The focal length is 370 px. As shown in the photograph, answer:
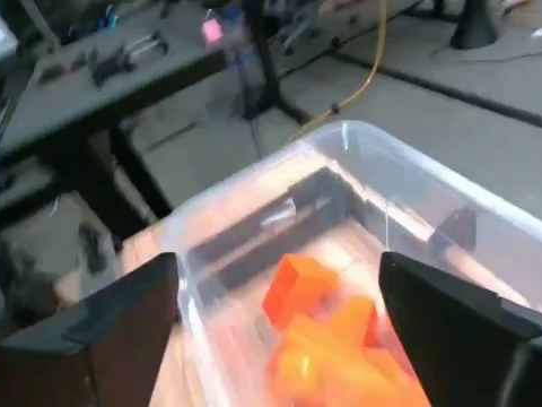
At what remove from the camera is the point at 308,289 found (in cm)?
35.1

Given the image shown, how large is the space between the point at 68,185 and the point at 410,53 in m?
2.635

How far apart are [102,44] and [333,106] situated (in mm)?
1713

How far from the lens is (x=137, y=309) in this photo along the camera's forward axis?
75mm

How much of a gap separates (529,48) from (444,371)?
2.834m

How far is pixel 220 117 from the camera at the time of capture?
2.752 m

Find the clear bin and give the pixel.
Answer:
(412,180)

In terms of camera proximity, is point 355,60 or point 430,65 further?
point 355,60

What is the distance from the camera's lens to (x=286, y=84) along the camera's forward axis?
112.93 inches

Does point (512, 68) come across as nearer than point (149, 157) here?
Yes

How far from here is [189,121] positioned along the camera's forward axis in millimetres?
2882

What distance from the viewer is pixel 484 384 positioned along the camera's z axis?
6.9 cm

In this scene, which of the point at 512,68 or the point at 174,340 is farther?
the point at 512,68

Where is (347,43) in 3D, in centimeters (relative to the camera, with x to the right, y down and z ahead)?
(63.7, -134.9, 313.4)

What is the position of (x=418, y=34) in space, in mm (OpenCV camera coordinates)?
(1122, -1293, 2869)

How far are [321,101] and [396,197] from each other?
2.310 metres

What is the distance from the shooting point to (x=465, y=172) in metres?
1.682

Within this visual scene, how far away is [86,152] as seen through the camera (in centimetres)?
65.8
